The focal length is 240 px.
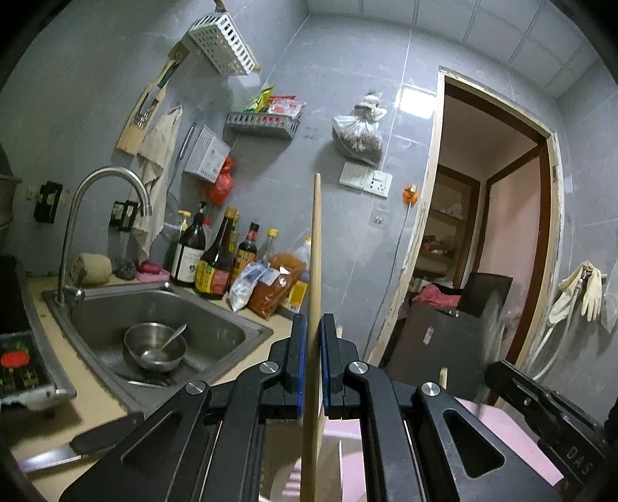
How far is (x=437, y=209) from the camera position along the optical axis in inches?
75.14

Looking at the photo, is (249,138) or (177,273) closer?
(177,273)

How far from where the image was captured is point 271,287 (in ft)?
2.174

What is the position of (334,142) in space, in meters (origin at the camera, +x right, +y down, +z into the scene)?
(0.083, -0.407, 0.747)

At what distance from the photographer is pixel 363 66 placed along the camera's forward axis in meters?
0.768

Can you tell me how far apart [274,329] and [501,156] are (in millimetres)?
2209

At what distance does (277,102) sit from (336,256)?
62.1 centimetres

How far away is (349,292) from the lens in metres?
0.771

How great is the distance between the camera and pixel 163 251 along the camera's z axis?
2.182ft

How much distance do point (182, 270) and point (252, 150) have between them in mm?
523

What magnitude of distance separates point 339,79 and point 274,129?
1.304 feet

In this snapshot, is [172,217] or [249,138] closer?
[172,217]

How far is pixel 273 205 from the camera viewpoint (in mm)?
814

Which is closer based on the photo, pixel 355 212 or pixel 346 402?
pixel 346 402

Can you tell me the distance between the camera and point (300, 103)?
757mm

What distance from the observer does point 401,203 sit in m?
0.749

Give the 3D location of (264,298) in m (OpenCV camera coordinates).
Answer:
(-0.129, 0.107, 0.652)
